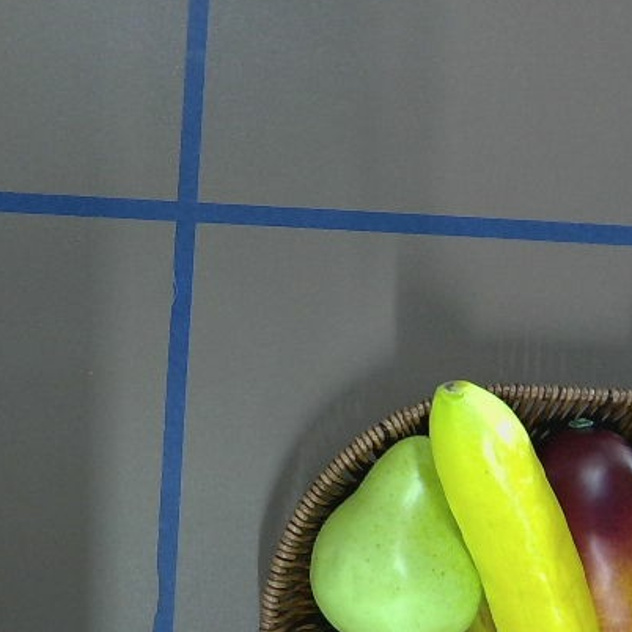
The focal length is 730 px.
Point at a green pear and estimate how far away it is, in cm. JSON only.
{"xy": [395, 557], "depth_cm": 29.9}
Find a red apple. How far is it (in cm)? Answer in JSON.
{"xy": [612, 536], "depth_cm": 30.7}
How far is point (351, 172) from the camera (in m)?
0.366
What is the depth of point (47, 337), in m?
0.365
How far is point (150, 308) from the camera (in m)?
0.366
